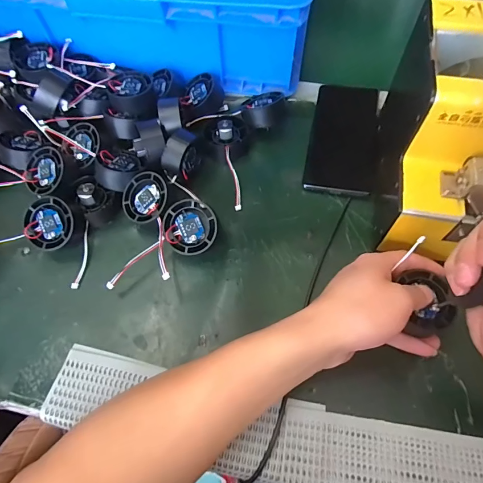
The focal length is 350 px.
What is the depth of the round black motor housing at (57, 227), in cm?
35.3
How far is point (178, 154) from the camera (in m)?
0.368
